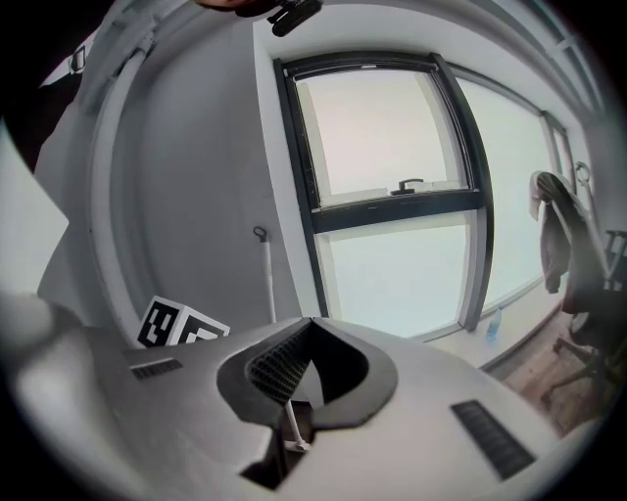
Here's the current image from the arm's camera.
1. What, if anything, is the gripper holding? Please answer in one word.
Nothing
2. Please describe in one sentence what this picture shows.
A wide-angle view from a gripper-mounted camera shows a room with large dark-framed windows, a pale wall, a white box bearing black square markers, and a garment draped near a chair at the right.
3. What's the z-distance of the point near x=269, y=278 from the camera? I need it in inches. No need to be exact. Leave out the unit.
14
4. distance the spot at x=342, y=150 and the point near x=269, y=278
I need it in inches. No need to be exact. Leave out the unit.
25
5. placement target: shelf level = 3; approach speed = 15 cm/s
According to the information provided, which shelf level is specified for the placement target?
Shelf level 3
